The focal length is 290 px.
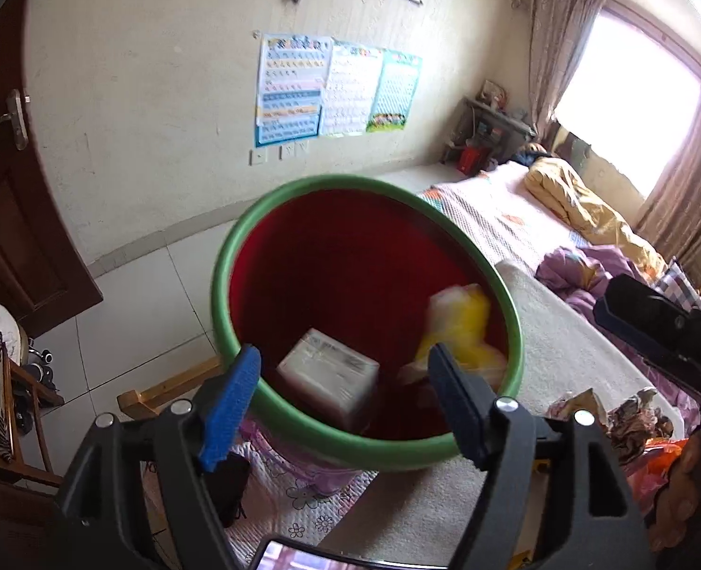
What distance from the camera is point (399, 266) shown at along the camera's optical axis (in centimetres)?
29.4

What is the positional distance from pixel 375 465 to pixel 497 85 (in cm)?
307.3

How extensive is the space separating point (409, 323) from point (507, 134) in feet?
8.82

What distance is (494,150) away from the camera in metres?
2.27

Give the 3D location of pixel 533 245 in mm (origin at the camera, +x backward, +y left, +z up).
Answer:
(-1038, -773, 159)

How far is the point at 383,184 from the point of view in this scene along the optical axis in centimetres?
25.5

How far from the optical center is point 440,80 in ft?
5.58

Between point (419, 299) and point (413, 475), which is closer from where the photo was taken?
point (413, 475)

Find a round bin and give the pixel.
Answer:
[224,279]

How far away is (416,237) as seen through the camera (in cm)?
27.5

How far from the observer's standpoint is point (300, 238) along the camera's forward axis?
258mm

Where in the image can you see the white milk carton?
[330,376]

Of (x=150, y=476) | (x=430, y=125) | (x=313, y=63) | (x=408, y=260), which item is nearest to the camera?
(x=408, y=260)

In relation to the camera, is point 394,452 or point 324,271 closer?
point 394,452

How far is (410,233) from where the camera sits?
0.902ft

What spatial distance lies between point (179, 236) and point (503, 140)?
269.7 cm

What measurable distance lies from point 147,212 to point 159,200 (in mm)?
83

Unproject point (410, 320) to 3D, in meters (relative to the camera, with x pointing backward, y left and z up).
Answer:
(-0.303, -0.063, -0.038)

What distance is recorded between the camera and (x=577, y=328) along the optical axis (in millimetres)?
287
